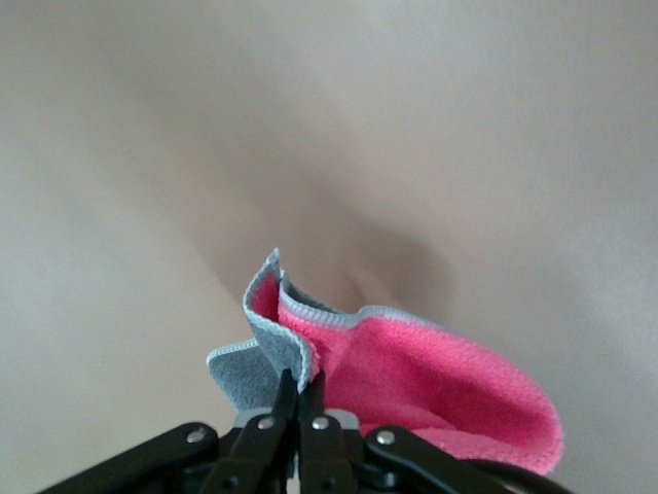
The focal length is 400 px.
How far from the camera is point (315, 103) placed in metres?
0.272

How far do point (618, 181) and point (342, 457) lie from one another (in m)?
0.229

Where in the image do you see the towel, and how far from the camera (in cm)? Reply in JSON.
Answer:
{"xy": [411, 375], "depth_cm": 16.6}

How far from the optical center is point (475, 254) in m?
0.265

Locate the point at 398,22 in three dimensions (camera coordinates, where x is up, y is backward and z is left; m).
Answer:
(0.140, -0.244, -0.041)

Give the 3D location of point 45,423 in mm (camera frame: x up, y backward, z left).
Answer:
(-202, -456, 331)

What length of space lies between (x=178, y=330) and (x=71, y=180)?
0.165m

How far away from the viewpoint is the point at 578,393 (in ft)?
0.873

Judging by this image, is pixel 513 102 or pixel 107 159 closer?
pixel 513 102

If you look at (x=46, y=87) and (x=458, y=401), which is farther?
(x=46, y=87)

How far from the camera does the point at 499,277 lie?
264 mm

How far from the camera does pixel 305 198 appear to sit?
291mm

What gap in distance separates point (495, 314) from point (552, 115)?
130mm

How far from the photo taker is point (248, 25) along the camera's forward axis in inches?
10.73

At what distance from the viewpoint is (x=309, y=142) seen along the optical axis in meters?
0.280

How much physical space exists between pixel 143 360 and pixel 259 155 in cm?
23.6

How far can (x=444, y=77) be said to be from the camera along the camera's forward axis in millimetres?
244

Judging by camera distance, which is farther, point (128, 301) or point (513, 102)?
point (128, 301)
